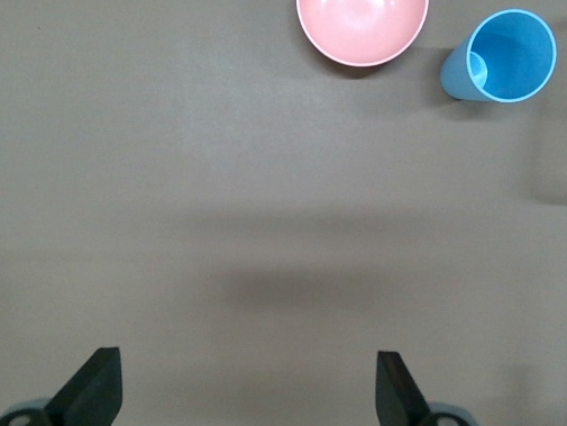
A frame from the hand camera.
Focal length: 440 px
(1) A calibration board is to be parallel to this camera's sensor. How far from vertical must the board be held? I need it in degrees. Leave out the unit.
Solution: 81
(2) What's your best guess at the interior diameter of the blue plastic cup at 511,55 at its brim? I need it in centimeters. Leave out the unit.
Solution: 7.6
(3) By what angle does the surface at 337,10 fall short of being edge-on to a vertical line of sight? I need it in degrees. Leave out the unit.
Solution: 80
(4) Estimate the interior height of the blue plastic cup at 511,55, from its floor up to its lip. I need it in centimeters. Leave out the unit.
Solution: 10.1
